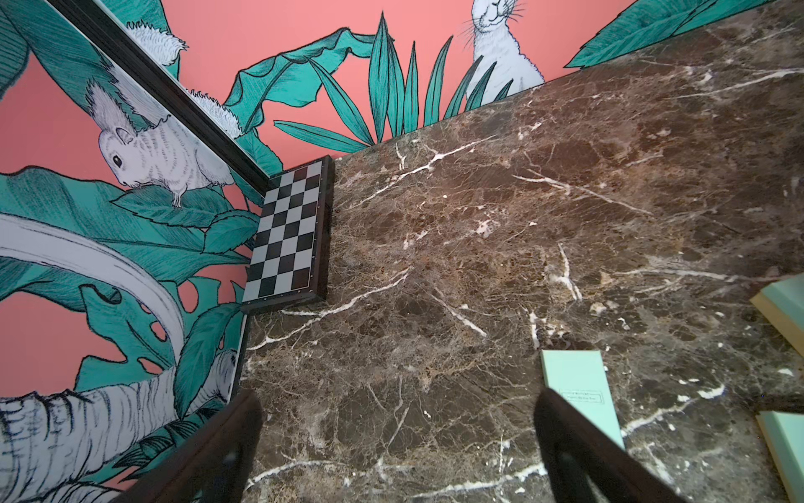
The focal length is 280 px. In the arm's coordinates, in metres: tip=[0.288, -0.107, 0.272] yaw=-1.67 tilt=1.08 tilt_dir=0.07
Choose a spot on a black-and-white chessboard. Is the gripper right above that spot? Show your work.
Black-and-white chessboard: pixel (286, 280)
Spot straight below the gripper: (470, 430)
Offset right in the picture ≈ -0.260 m
Offset up in the picture ≈ 0.195 m
Picture right, in the arm's axes = (cos(yaw), sin(yaw)) = (cos(-1.67), sin(-1.67)) = (-0.099, -0.995)
Picture up, in the arm's axes = (-sin(yaw), cos(yaw)) = (0.995, -0.099)
Move = offset right · picture right + offset up · picture up = -0.260 · (-0.099, -0.995) + 0.195 · (0.995, -0.099) = (0.220, 0.239) m
Goal = tip + move = (0.288, -0.107) + (0.220, 0.239) = (0.508, 0.132) m
Length of the move = √(0.220² + 0.239²) = 0.325 m
Lined up (within 0.02 m)? 0.325 ≥ 0.02, so no
